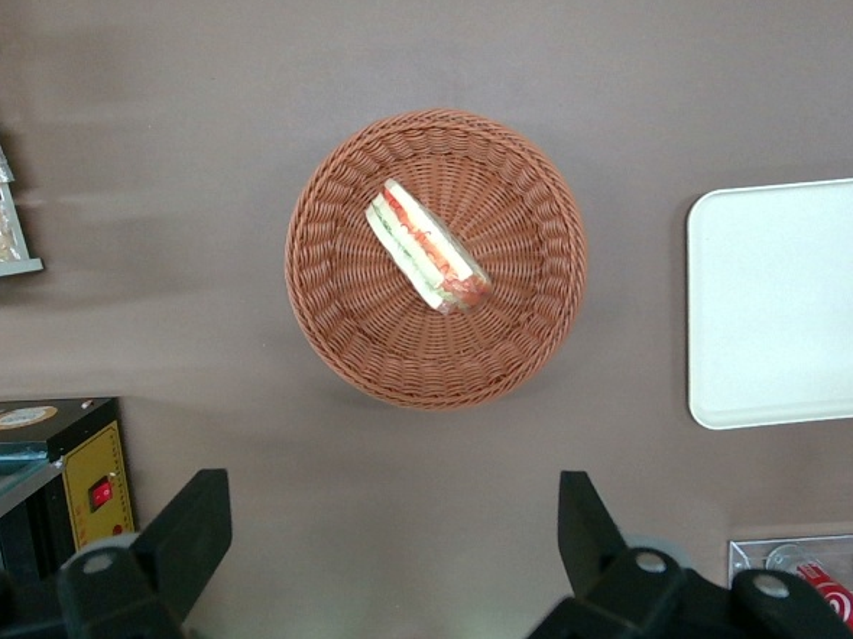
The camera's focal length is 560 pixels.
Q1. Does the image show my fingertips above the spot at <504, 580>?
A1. yes

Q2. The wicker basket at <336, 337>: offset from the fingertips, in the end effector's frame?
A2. 9.3 cm to the left, then 5.5 cm down, then 41.1 cm forward

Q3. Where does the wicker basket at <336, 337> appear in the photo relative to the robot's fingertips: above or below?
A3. above

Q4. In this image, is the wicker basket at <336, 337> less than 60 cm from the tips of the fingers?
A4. yes

